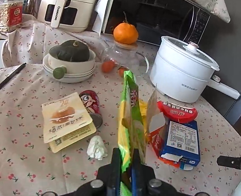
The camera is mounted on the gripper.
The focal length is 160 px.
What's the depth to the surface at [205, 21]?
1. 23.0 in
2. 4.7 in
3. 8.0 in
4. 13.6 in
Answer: 1.
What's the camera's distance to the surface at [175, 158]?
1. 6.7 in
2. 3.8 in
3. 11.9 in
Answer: 3.
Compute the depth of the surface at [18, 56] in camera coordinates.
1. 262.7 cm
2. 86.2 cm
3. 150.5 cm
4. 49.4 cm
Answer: 4.
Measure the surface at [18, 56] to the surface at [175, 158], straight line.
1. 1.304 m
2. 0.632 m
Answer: 2.
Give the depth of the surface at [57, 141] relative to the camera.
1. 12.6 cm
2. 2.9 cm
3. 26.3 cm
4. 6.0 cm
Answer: 3.
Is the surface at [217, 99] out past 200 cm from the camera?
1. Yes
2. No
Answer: 2.
